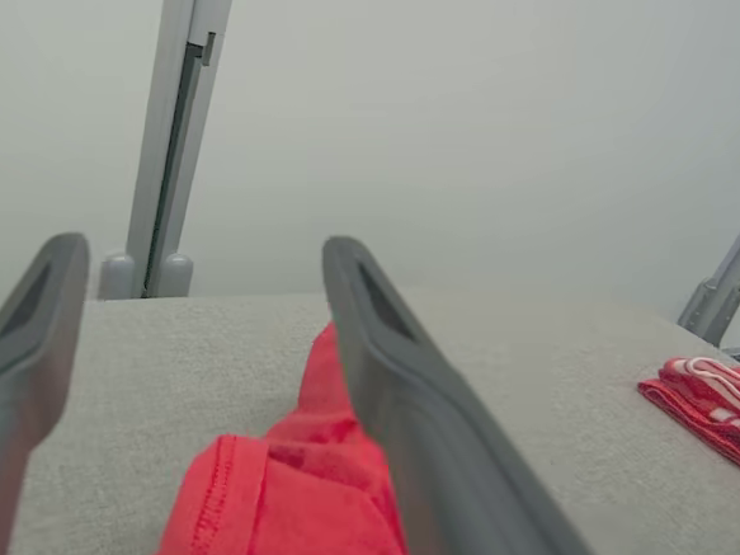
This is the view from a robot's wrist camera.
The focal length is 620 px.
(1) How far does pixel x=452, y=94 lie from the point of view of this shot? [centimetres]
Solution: 77.3
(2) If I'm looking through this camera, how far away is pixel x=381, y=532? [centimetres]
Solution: 19.6
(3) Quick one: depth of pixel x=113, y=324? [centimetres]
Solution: 37.4
